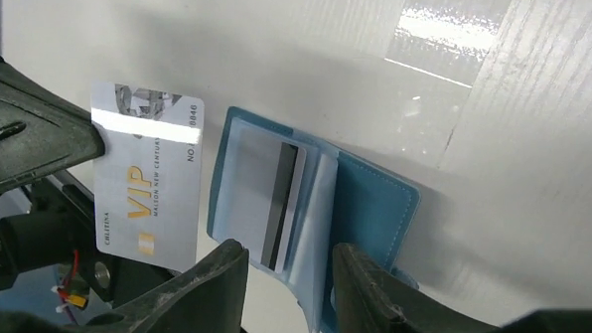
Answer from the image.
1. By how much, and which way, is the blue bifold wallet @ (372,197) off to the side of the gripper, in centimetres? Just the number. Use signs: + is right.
4.4
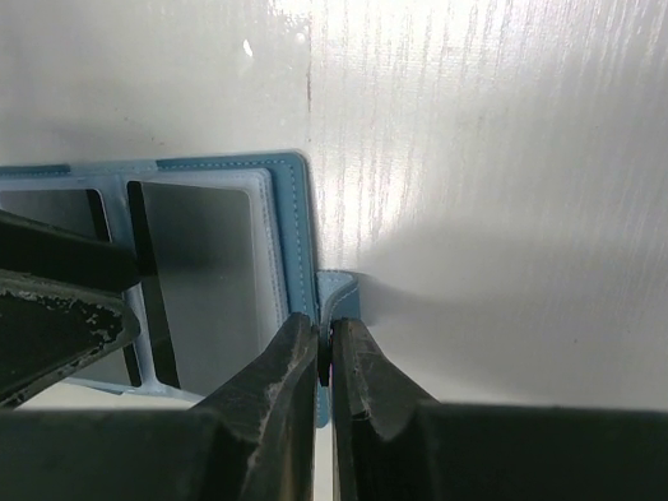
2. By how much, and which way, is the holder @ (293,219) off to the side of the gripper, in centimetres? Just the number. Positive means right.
-1.1
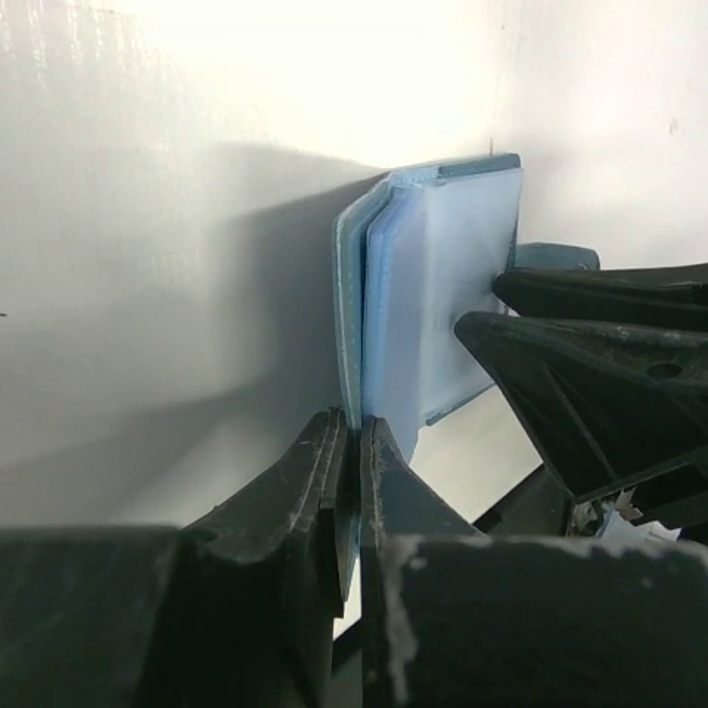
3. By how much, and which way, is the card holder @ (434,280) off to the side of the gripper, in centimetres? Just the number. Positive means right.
2.5
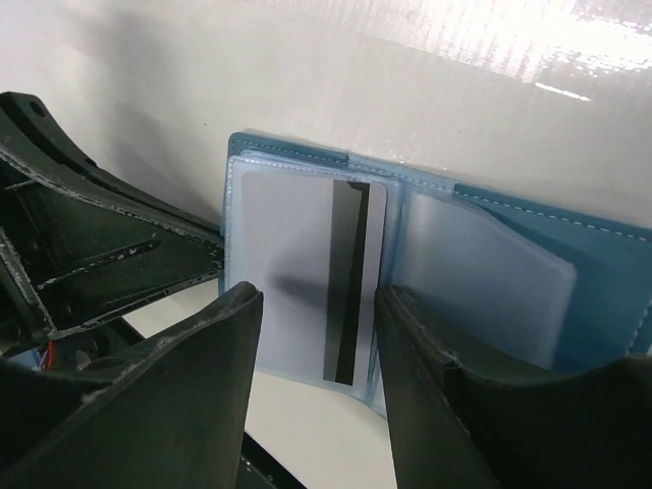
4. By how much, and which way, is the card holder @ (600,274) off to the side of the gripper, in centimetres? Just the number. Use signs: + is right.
8.1
